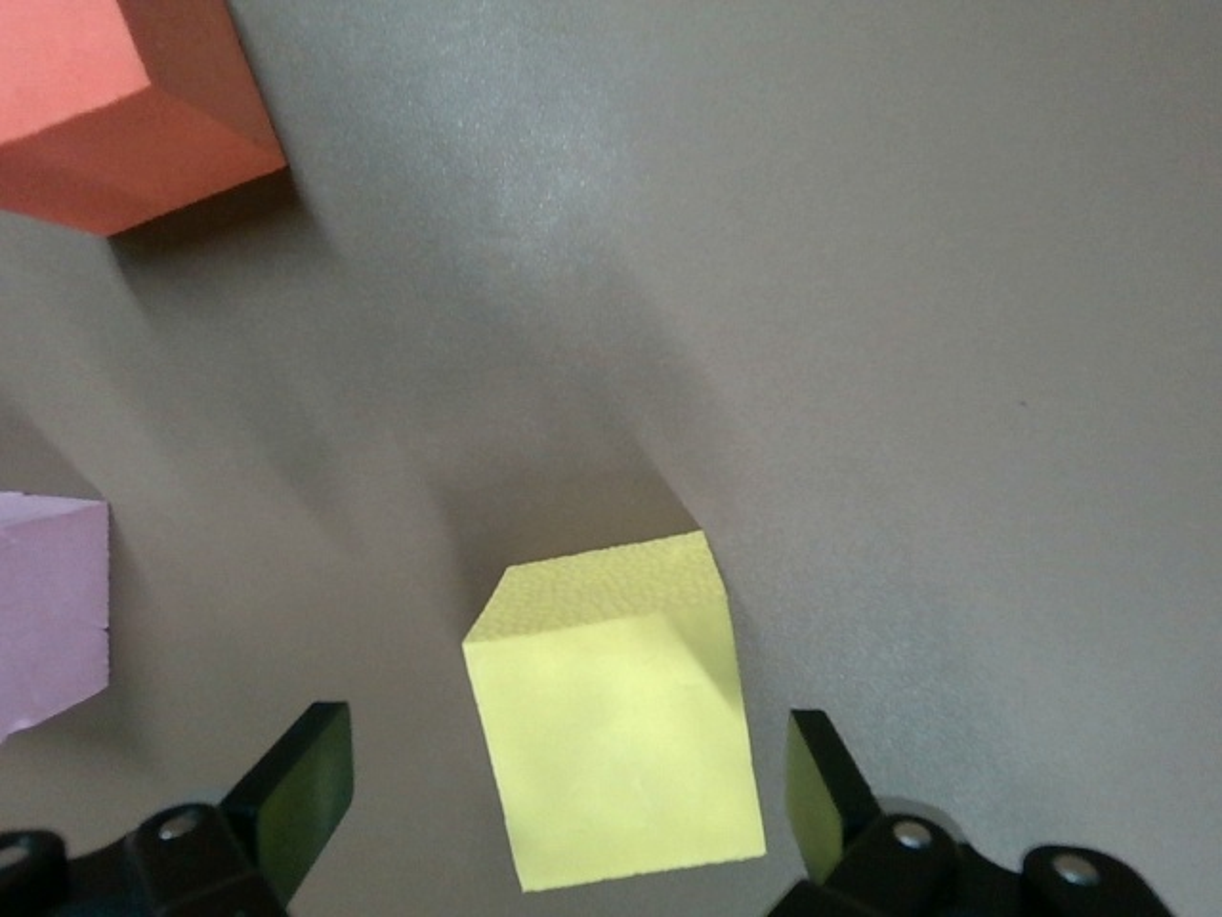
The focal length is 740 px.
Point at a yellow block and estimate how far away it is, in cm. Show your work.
Position in the image: (600, 650)
Endpoints: (486, 734), (740, 692)
Size in the image = √((740 − 486)² + (734 − 692)²) = 257 px
Physical size ≈ 5.8 cm
Distance from the camera = focal length × physical size / size in the image = 740 × 5.8 / 257 = 16.7 cm
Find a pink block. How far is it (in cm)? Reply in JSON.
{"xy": [52, 535], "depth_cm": 20.6}
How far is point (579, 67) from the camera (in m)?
0.20
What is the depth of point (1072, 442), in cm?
21.4
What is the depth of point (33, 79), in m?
0.15
